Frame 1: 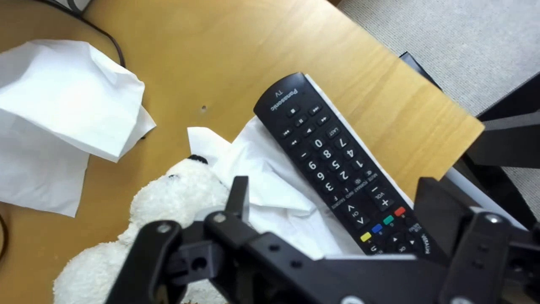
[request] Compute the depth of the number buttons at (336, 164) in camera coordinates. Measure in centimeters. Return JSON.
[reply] {"answer_cm": 23.9}
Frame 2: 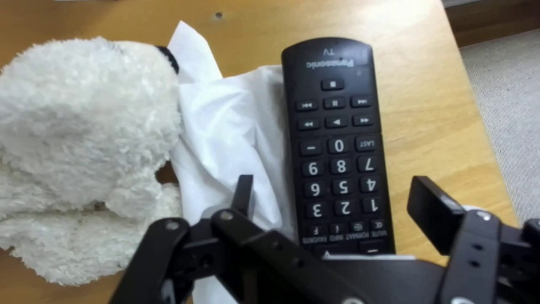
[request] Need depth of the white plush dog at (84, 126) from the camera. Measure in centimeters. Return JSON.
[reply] {"answer_cm": 10.5}
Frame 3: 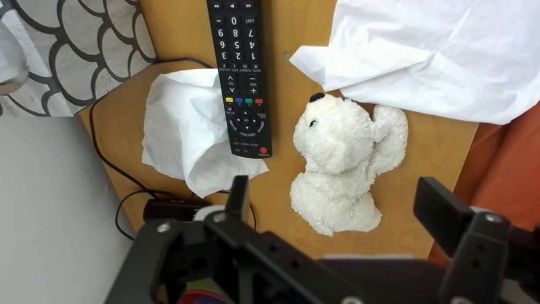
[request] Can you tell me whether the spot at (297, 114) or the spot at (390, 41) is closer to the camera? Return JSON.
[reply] {"answer": "spot at (390, 41)"}
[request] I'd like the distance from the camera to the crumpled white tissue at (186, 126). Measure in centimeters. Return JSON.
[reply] {"answer_cm": 32.2}
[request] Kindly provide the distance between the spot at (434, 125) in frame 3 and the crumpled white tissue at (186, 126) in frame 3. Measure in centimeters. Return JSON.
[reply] {"answer_cm": 25.7}
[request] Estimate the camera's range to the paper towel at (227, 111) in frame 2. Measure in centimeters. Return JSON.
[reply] {"answer_cm": 17.0}
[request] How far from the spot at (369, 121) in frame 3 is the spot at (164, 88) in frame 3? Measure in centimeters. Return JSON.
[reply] {"answer_cm": 22.3}
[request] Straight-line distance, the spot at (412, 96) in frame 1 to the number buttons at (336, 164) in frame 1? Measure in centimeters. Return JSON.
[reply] {"answer_cm": 9.1}
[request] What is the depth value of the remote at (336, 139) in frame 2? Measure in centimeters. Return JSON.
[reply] {"answer_cm": 15.9}
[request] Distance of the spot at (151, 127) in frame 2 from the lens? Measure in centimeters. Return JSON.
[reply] {"answer_cm": 12.2}
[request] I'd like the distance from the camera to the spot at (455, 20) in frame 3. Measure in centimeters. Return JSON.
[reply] {"answer_cm": 25.9}
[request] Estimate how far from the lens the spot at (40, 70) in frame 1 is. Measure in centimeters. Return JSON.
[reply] {"answer_cm": 23.8}
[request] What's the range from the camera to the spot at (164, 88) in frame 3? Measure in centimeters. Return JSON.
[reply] {"answer_cm": 34.6}
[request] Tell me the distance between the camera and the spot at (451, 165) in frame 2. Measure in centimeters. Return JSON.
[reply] {"answer_cm": 18.8}
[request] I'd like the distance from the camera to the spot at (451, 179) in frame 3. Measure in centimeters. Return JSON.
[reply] {"answer_cm": 35.4}
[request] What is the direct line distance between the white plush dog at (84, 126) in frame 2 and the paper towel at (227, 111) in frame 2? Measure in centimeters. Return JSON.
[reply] {"answer_cm": 7.7}
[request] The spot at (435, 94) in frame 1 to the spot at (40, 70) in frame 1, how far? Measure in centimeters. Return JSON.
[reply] {"answer_cm": 31.5}
